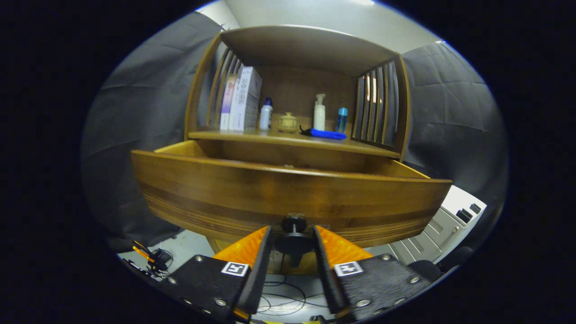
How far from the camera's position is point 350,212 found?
0.495ft

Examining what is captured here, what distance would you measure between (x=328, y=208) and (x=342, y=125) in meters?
0.47

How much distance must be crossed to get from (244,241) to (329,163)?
437 mm

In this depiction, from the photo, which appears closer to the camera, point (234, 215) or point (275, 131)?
point (234, 215)

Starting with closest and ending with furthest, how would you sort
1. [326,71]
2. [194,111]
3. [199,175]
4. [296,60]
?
[199,175] < [194,111] < [296,60] < [326,71]

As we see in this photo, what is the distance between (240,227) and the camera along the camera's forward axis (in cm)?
16.1

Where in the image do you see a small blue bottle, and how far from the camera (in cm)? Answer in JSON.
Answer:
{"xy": [342, 119], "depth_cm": 51.4}

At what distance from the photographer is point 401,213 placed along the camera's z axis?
158 mm

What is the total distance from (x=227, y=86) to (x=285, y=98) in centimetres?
26.5

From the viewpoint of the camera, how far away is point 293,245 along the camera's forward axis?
0.402 ft

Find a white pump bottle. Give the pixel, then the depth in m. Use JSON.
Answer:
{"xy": [320, 112], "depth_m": 0.515}

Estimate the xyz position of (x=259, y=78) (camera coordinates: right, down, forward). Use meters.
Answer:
(-0.122, -0.382, 0.451)

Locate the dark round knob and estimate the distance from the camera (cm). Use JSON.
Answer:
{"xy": [293, 222], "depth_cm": 14.6}

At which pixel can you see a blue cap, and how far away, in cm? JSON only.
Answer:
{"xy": [268, 101], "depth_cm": 45.7}

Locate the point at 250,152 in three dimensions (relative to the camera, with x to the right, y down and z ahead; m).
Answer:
(-0.140, -0.061, 0.476)

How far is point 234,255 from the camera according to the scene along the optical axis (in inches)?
3.18

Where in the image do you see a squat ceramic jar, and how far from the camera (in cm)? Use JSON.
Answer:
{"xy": [286, 122], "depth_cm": 48.7}

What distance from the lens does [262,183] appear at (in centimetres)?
13.7

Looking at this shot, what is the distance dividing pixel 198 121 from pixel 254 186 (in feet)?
1.06

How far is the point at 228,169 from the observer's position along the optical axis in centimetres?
13.2

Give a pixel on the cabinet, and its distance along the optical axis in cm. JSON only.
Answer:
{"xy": [297, 90], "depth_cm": 55.6}

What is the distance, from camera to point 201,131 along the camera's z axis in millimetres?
329

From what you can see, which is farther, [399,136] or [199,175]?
[399,136]
